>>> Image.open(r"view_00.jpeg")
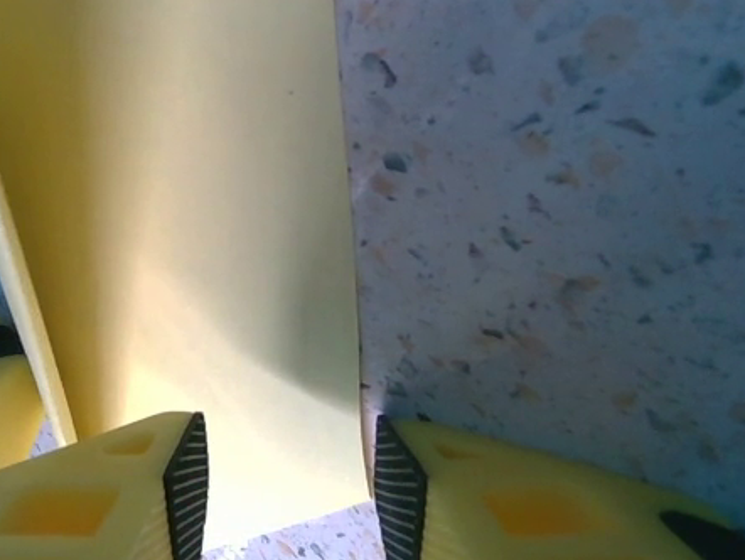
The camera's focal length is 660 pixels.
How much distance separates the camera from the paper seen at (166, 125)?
Approx. 0.098 m
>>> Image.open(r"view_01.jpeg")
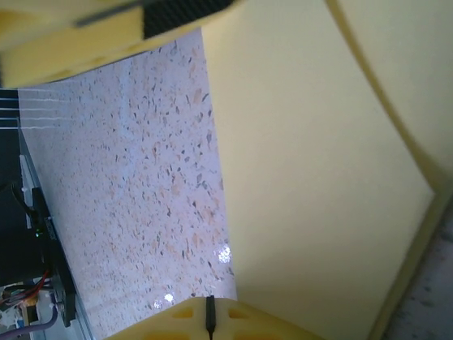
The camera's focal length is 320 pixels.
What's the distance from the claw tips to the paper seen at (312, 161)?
Approx. 0.055 m
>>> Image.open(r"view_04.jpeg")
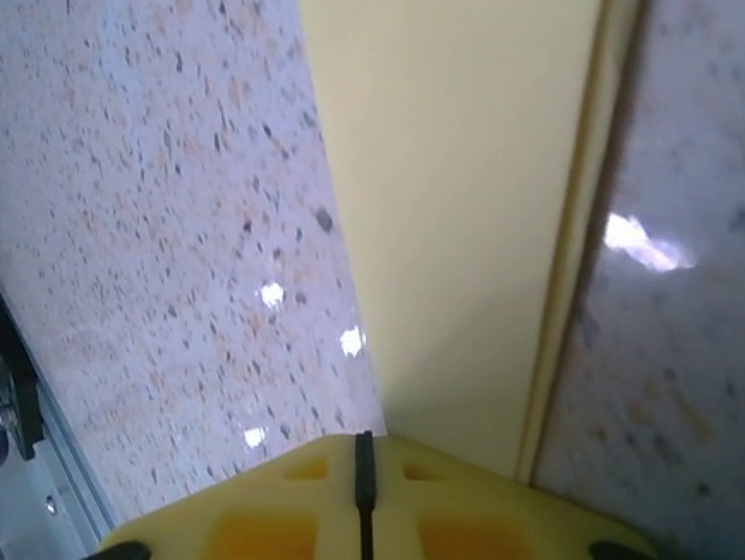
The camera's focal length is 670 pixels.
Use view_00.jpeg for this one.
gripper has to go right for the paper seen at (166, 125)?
No
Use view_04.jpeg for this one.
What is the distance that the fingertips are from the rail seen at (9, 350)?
Approx. 0.296 m
